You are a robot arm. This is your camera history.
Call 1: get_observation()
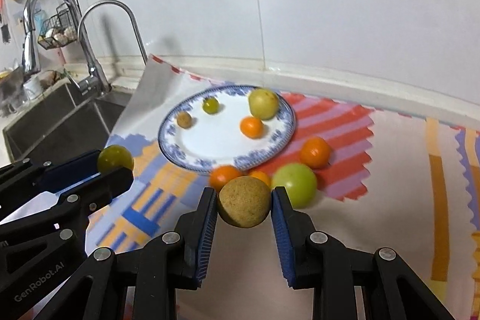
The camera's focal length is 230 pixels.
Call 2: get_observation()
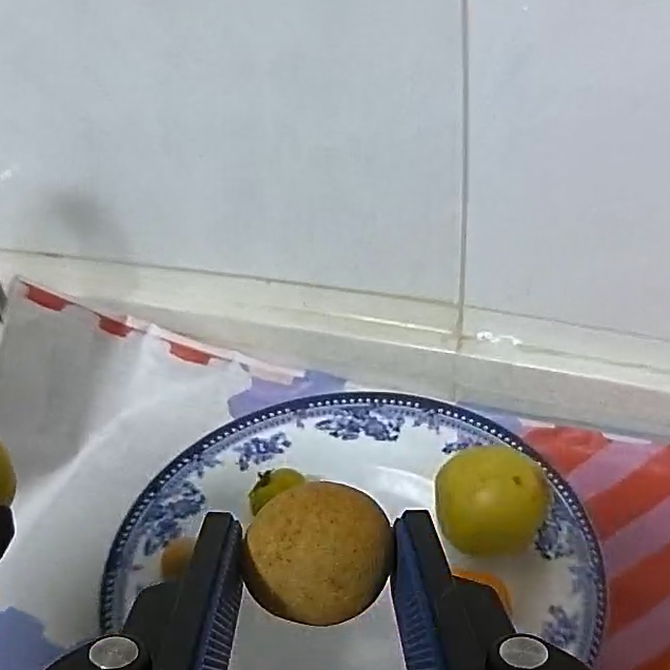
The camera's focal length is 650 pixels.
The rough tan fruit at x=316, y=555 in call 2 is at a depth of 10 cm.
